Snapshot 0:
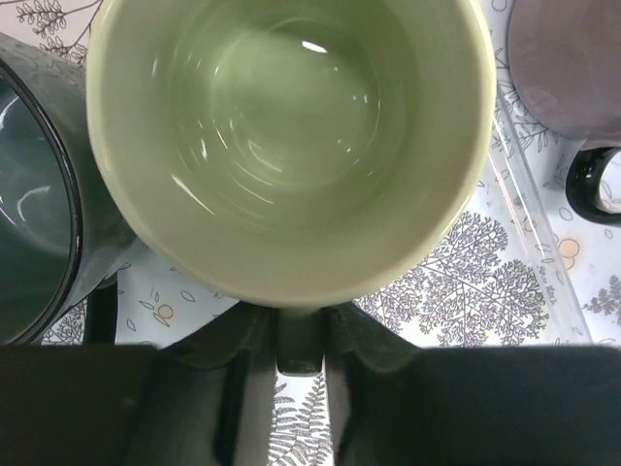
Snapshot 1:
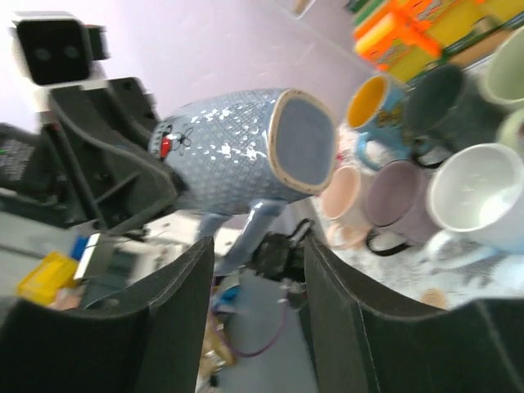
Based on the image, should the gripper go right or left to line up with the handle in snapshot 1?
right
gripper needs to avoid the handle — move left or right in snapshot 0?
left
